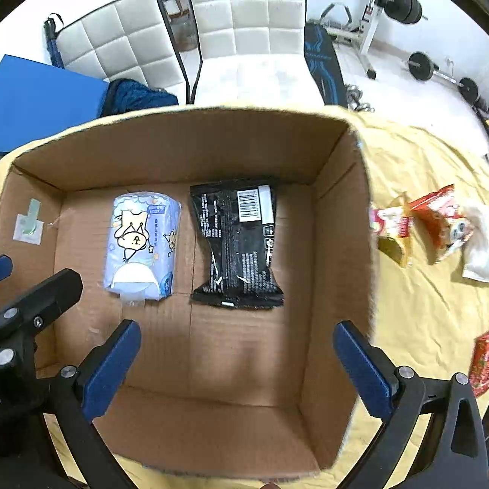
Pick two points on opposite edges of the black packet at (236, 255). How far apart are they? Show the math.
Actual size ≈ 12.1 cm
Edge pixels: (235, 180), (237, 307)
Size in pixels = √((237 − 235)² + (307 − 180)²) = 127 px
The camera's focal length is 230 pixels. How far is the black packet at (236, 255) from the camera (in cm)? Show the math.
Depth = focal length × actual size ÷ size in pixels = 230 × 12.1 ÷ 127 = 21.9 cm
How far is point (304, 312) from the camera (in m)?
0.22
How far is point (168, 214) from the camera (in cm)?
20.5
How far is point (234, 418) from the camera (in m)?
0.19
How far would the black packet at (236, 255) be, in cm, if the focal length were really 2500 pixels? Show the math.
Depth = focal length × actual size ÷ size in pixels = 2500 × 12.1 ÷ 127 = 238.2 cm
